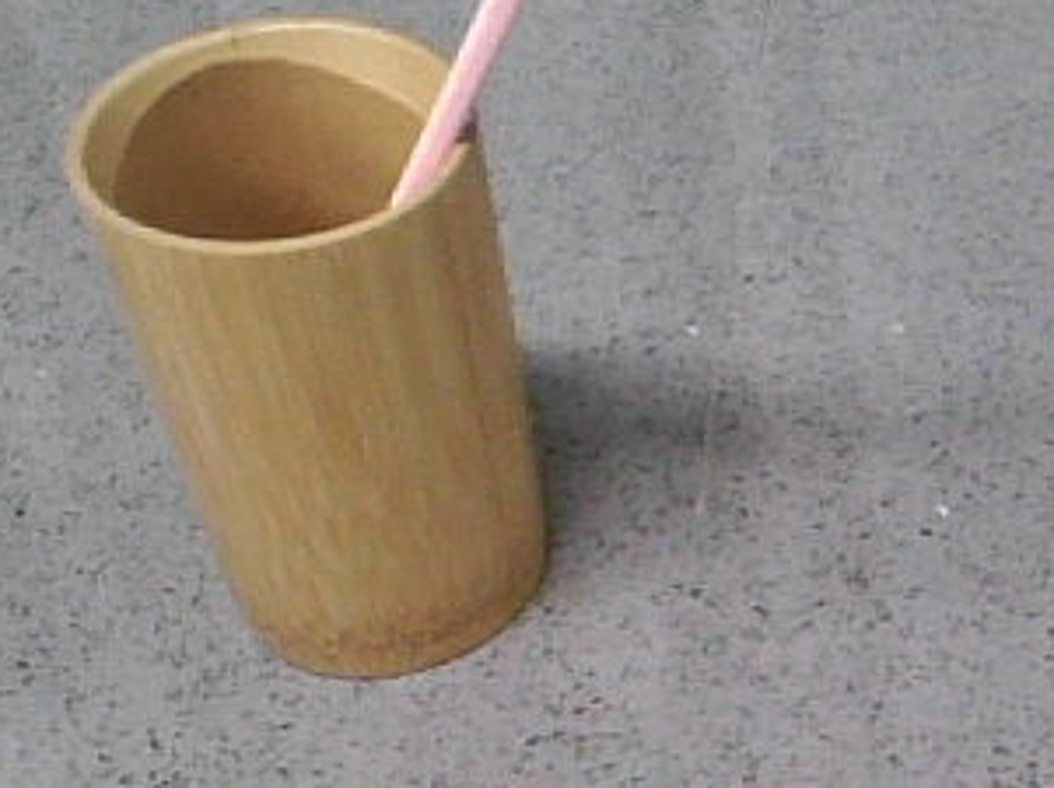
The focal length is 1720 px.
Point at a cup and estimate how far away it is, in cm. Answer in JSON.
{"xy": [323, 334], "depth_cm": 32.8}
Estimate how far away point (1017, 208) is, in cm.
53.4
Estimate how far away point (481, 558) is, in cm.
39.3
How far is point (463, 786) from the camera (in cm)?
38.7
